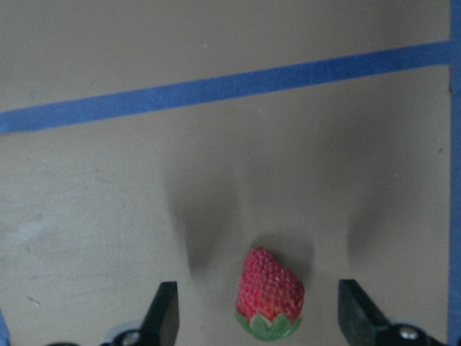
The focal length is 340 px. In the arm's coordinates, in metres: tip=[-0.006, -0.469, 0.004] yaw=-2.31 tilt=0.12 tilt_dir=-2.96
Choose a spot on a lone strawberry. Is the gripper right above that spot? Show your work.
Lone strawberry: pixel (271, 291)
Going straight down, the gripper lands at: (256, 294)
Gap right in the picture ≈ 0.005 m
Gap up in the picture ≈ 0.008 m
Picture right, in the arm's axes = (cos(yaw), sin(yaw)) = (cos(-2.31), sin(-2.31)) = (-0.674, -0.739)
Picture up, in the arm's axes = (-sin(yaw), cos(yaw)) = (0.739, -0.674)
Move = gap right × picture right + gap up × picture up = 0.005 × (-0.674, -0.739) + 0.008 × (0.739, -0.674) = (0.003, -0.009) m
Goal = tip + move = (-0.006, -0.469) + (0.003, -0.009) = (-0.003, -0.478) m
Length of the move = √(0.003² + (-0.009)²) = 0.009 m
Lined up (within 0.02 m)? 0.009 < 0.02, so yes
